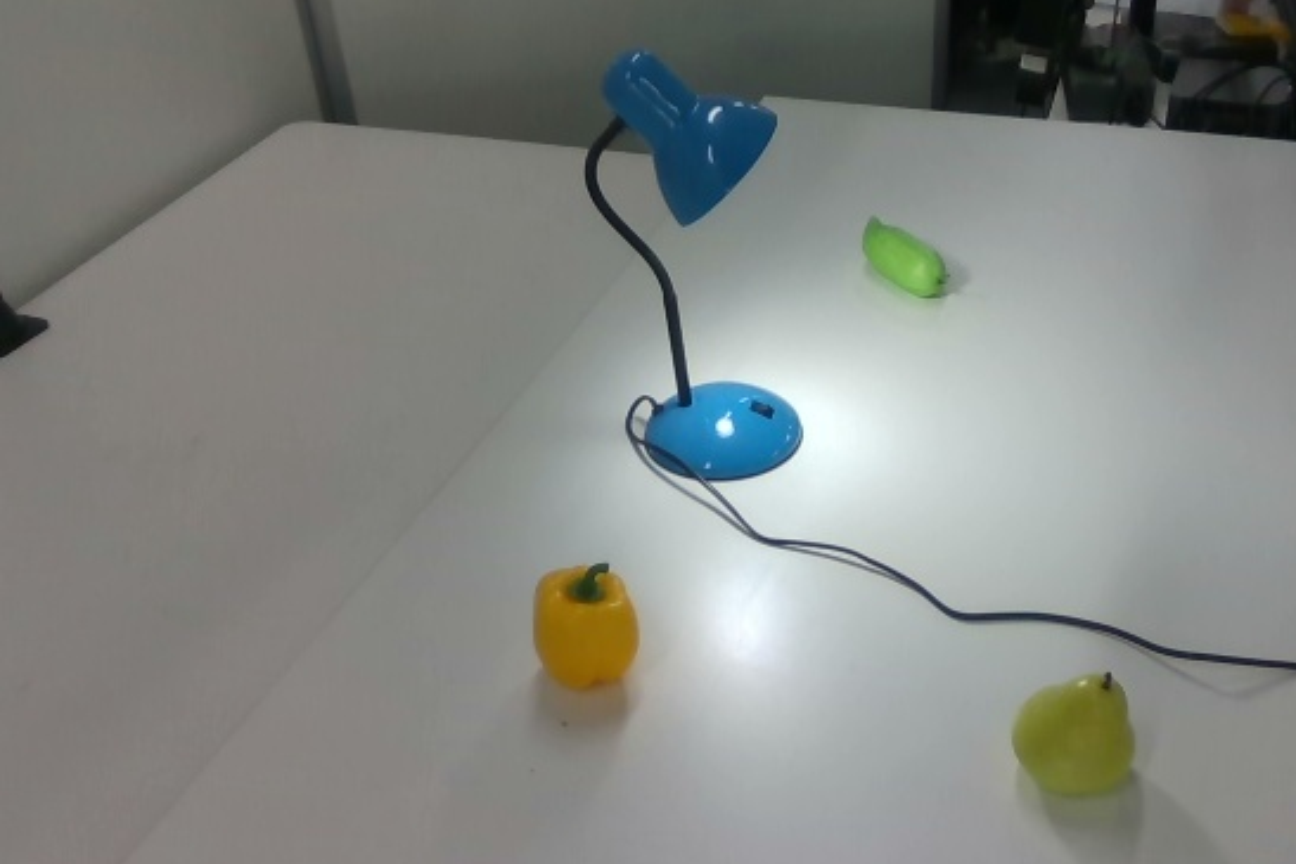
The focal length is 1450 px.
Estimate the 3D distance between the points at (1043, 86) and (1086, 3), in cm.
9.4
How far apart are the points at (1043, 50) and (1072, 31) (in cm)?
11.9
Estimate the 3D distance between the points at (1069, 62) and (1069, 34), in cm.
2.1
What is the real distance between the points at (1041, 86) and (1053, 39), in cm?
4.3
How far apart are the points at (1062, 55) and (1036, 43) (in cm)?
12.5
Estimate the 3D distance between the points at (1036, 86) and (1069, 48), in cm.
10.0
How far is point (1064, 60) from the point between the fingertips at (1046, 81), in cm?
4.3
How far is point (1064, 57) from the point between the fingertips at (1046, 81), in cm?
4.3
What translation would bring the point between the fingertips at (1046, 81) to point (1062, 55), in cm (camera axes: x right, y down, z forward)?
1.8, -2.7, 2.9
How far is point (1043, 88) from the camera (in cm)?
97.0
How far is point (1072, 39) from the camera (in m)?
1.04
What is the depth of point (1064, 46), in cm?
104.2
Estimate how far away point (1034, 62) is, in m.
0.96
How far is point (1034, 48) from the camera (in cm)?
93.3
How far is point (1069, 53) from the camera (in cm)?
104.3
